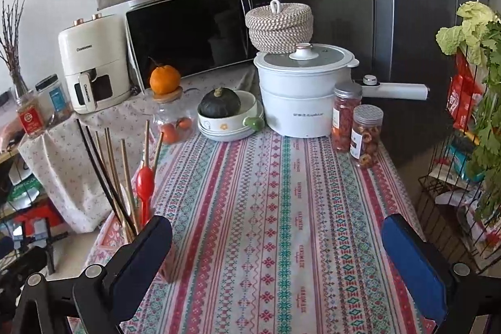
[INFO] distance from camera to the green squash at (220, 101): 57.2 centimetres
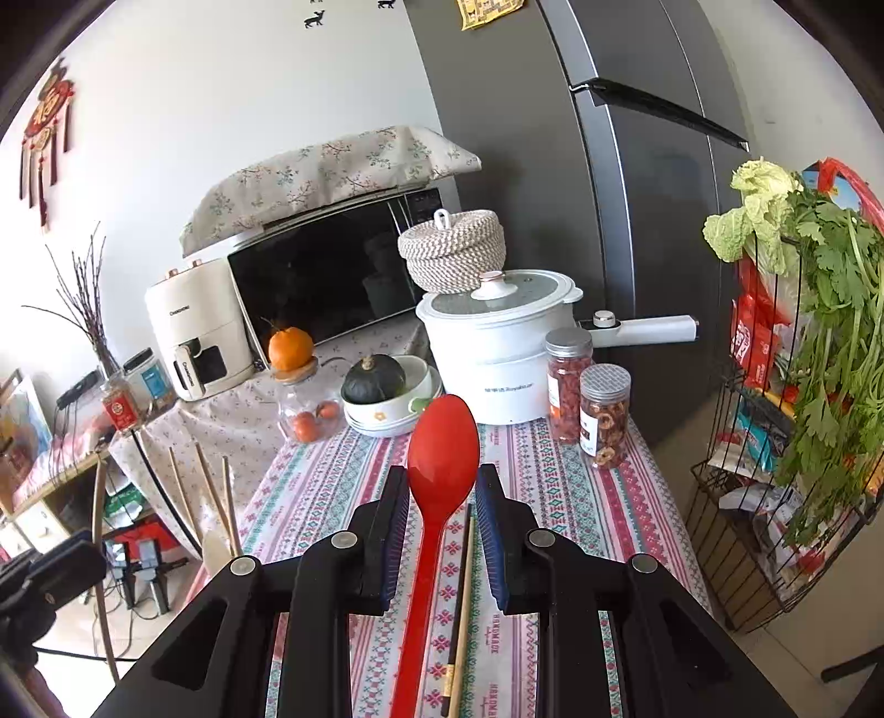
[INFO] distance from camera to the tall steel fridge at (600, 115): 36.3 centimetres
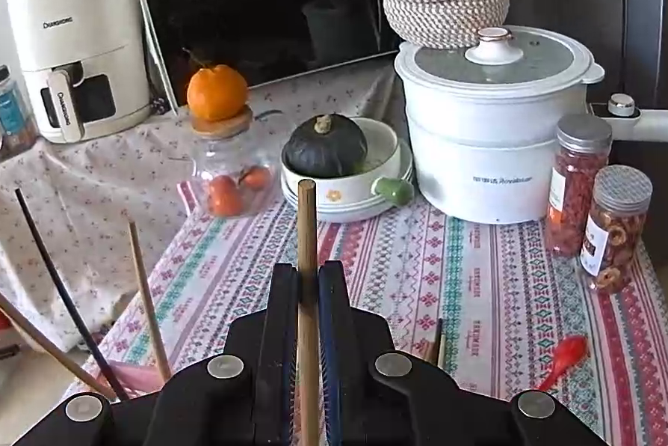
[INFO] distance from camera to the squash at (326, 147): 54.1 centimetres
